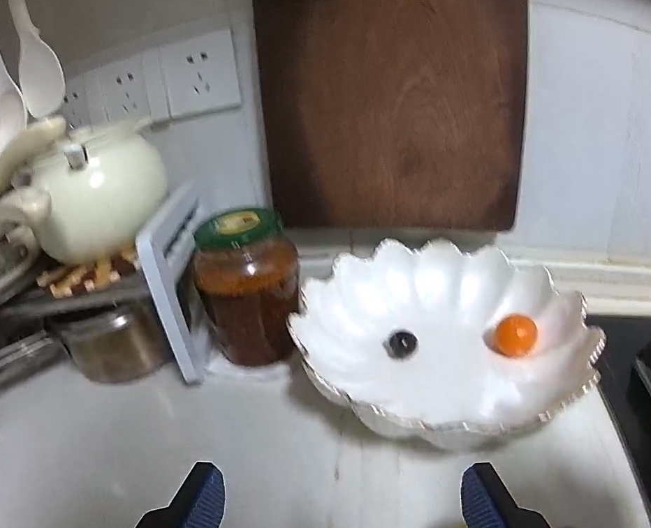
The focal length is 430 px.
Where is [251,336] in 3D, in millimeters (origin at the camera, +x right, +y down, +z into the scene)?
(-70, 68, 401)

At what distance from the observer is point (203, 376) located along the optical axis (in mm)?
424

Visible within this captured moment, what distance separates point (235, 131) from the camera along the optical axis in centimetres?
46.8

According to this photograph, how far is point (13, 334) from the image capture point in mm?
440

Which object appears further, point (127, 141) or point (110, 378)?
point (110, 378)

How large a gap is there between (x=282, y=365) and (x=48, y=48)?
0.420 m

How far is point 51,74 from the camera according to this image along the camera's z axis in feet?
1.134

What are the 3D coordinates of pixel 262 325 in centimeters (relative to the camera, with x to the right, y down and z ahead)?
(-5.9, 5.6, 39.6)

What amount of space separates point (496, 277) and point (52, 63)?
53.5 cm

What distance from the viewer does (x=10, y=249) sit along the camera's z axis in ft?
1.261

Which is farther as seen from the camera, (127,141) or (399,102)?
(399,102)

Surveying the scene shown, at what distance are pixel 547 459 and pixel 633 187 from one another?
361 mm

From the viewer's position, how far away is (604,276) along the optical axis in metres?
0.479

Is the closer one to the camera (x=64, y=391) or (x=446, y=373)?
(x=446, y=373)

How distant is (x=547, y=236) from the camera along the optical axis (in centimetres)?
48.4

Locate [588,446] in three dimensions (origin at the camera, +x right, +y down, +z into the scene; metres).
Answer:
(0.227, 0.145, 0.294)

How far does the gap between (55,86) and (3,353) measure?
0.300 m

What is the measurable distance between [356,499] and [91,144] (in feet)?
1.242

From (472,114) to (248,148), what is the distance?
24.4cm

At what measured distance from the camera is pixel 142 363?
42.0 cm

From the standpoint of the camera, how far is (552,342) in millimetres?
380
